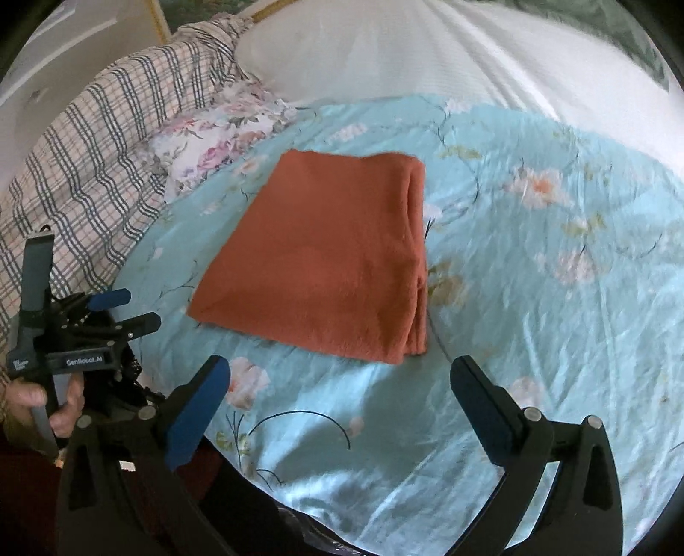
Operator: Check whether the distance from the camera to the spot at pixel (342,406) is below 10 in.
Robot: Yes
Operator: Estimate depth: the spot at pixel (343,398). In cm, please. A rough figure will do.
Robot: Approximately 19 cm
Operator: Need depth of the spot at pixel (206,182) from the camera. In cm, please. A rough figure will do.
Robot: Approximately 58 cm
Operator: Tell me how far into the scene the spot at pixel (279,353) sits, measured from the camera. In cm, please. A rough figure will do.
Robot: Approximately 22 cm
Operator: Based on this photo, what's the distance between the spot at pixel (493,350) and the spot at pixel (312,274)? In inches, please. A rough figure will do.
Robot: Approximately 6 in
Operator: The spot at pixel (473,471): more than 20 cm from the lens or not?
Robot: No
